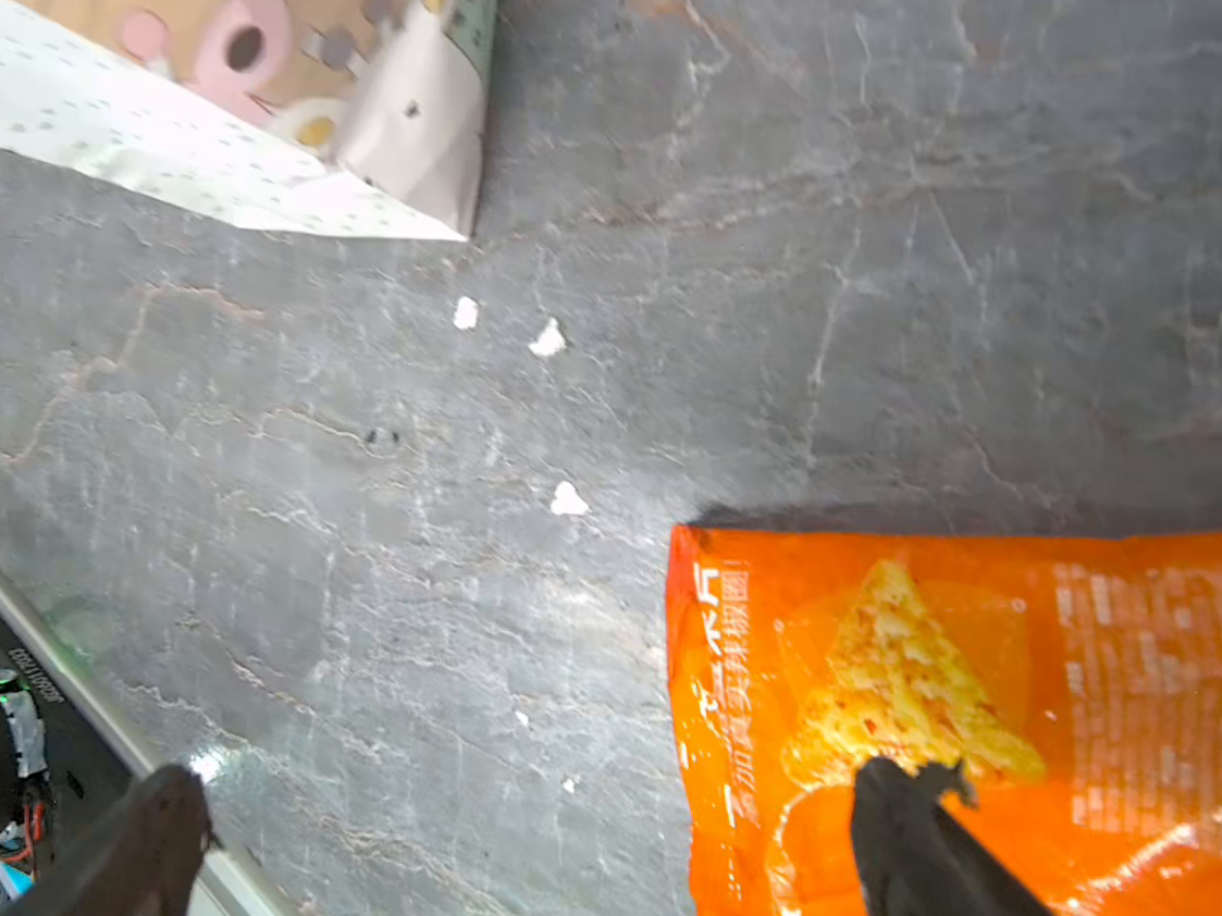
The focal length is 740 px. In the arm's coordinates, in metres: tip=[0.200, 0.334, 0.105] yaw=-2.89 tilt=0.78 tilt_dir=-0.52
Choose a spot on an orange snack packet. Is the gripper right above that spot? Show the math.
Orange snack packet: pixel (1144, 777)
Where the gripper would land: (720, 655)
Offset right in the picture ≈ 0.068 m
Offset up in the picture ≈ -0.007 m
Picture right, in the arm's axes = (cos(yaw), sin(yaw)) = (cos(-2.89), sin(-2.89)) = (-0.969, -0.249)
Picture up, in the arm's axes = (-sin(yaw), cos(yaw)) = (0.249, -0.969)
Move = offset right · picture right + offset up · picture up = 0.068 · (-0.969, -0.249) + (-0.007) · (0.249, -0.969) = (-0.068, -0.010) m
New position = tip + move = (0.200, 0.334) + (-0.068, -0.010) = (0.132, 0.324) m
Length of the move = √((-0.068)² + (-0.010)²) = 0.069 m
Lined up (within 0.02 m)? 0.069 ≥ 0.02, so no
